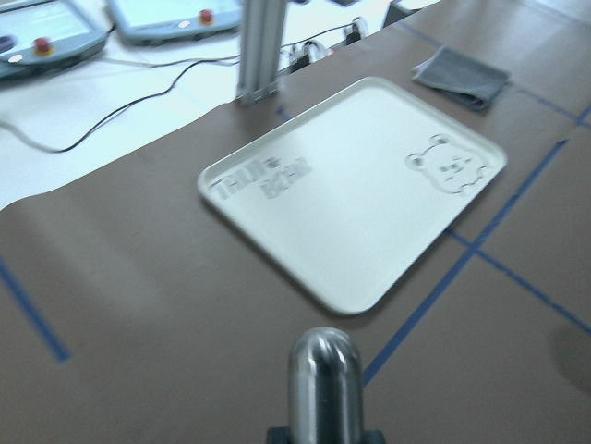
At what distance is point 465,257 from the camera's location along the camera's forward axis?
513 mm

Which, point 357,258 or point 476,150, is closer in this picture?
point 357,258

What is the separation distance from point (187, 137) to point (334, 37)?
0.562 m

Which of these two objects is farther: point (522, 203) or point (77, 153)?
point (77, 153)

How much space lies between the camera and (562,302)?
0.487 metres

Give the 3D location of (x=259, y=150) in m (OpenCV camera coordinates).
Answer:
(-0.050, -0.102, 0.591)

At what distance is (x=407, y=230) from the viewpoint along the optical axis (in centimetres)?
52.9

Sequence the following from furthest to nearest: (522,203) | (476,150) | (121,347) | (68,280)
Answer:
(476,150) → (522,203) → (68,280) → (121,347)

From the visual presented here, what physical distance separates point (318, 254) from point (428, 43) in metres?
0.580

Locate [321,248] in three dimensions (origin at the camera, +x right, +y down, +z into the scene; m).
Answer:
(0.030, 0.028, 0.497)

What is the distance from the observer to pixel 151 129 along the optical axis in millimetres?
772

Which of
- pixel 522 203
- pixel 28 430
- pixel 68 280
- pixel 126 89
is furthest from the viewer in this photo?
pixel 126 89

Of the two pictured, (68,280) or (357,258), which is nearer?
(68,280)

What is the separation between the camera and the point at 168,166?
55.5 cm

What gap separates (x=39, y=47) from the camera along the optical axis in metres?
0.844

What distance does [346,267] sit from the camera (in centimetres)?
48.3

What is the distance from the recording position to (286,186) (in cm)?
55.4

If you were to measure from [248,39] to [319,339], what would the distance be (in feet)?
1.713

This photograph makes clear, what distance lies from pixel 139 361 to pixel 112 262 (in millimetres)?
118

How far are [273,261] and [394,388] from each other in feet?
0.588

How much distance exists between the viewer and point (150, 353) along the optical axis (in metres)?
0.398

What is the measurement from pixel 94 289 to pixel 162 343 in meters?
0.094

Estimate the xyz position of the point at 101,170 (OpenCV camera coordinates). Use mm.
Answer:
(-243, -67, 536)
